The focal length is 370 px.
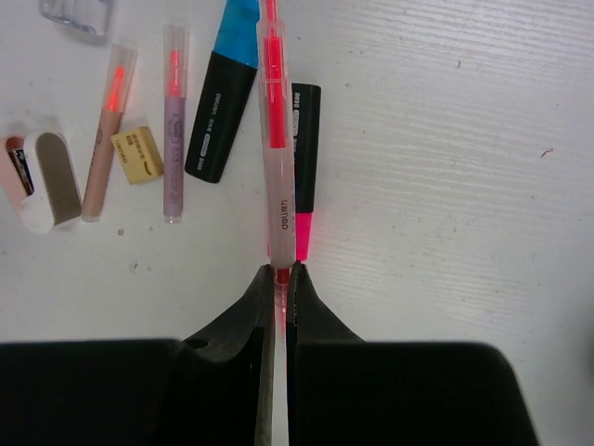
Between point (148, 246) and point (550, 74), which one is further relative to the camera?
point (148, 246)

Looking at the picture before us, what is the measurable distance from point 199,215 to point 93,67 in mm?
112

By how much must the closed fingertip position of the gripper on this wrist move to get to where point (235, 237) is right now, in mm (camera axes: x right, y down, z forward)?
(-38, -11, 98)

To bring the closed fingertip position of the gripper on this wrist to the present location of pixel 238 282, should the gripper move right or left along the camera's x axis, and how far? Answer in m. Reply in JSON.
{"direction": "left", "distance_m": 0.037}

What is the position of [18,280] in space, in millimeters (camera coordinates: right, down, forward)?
(-224, 43, 290)

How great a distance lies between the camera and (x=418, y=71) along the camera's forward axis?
0.199 meters

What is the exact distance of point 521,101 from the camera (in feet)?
0.641

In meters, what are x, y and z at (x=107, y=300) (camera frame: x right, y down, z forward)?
(-0.148, 0.058, 0.282)

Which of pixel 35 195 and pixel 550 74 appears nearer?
pixel 550 74

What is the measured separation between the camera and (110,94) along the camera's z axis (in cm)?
22.5

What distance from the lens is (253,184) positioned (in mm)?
234

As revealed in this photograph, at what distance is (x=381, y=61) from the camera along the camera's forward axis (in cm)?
20.0

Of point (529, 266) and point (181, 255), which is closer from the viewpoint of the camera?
point (529, 266)

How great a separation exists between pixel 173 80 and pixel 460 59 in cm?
16.3

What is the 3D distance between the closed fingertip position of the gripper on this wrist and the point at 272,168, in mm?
48

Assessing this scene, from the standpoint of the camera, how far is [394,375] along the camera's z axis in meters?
0.032

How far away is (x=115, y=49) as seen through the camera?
0.219m

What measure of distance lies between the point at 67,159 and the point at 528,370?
13.50 inches

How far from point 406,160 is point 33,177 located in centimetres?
23.1

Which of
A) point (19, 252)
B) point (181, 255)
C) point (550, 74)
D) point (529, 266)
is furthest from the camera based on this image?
point (19, 252)

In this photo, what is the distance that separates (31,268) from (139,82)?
176 millimetres

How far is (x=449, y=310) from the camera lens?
9.43 inches

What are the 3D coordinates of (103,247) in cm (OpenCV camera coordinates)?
(-14.3, 1.6, 26.7)

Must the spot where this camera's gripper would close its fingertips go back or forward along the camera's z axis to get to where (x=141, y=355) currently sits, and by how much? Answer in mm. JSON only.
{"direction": "back", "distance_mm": 116}

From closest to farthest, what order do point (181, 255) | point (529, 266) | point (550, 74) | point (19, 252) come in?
point (550, 74) < point (529, 266) < point (181, 255) < point (19, 252)

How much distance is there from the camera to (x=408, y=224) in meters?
0.226

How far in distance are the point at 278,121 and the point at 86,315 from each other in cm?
26.1
